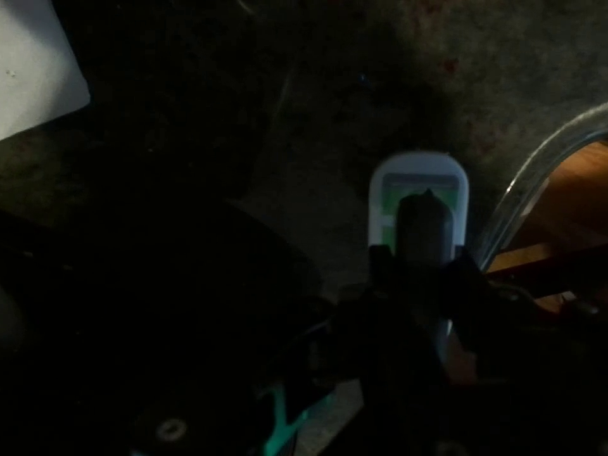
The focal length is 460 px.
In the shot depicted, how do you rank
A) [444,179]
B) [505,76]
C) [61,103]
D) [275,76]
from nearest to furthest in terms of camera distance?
[444,179]
[505,76]
[275,76]
[61,103]

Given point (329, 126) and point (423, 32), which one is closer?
point (423, 32)

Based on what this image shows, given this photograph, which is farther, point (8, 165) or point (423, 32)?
point (8, 165)

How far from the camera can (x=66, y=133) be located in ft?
0.846

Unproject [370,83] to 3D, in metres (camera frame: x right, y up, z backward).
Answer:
(0.032, 0.069, -0.222)

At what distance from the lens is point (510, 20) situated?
20.2 centimetres

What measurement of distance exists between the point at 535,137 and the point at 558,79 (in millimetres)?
27

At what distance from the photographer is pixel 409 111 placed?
222mm

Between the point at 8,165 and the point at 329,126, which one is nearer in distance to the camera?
the point at 329,126

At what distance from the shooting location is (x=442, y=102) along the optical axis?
0.714 feet

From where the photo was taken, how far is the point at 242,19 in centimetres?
22.5

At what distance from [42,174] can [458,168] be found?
0.225m

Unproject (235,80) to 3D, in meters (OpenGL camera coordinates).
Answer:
(-0.033, 0.073, -0.233)

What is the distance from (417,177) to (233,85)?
0.115 m

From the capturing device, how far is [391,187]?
0.551 feet

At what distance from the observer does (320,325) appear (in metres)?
0.114

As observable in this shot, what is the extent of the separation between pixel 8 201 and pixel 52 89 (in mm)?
72

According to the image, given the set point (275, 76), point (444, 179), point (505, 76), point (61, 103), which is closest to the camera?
point (444, 179)

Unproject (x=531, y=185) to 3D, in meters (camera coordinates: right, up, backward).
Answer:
(0.112, 0.021, -0.223)

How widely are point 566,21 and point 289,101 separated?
0.130 metres

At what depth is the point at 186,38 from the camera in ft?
0.762

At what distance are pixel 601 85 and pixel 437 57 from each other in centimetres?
7.4

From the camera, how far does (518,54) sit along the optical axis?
0.205 meters
